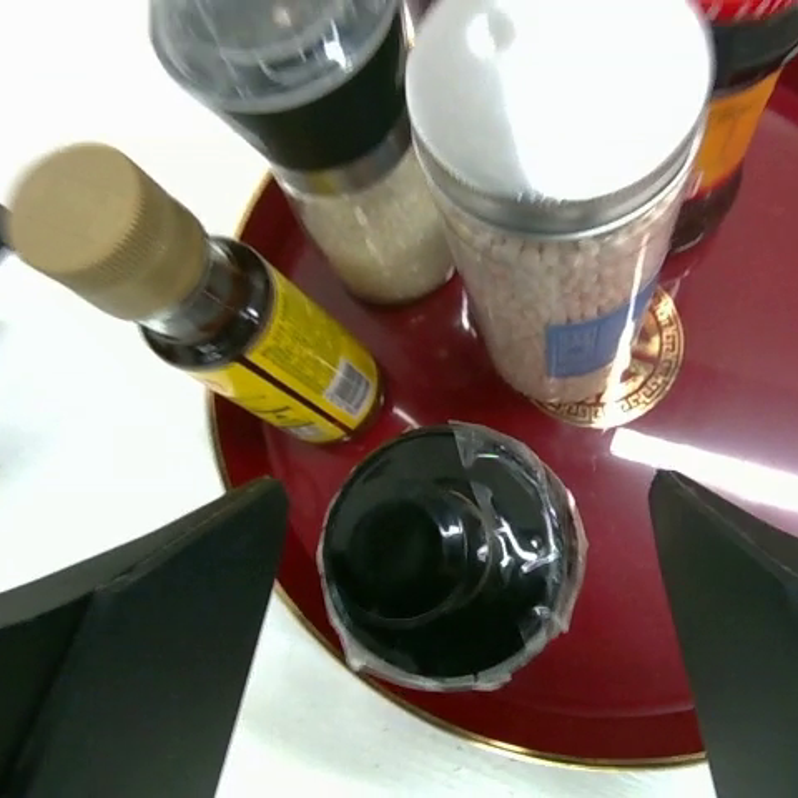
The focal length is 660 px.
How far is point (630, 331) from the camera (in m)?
0.201
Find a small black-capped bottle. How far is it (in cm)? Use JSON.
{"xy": [454, 541], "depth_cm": 12.4}
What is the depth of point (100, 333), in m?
0.291
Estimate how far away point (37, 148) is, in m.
0.318
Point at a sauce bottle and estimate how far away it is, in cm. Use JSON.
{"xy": [88, 220], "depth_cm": 12.2}
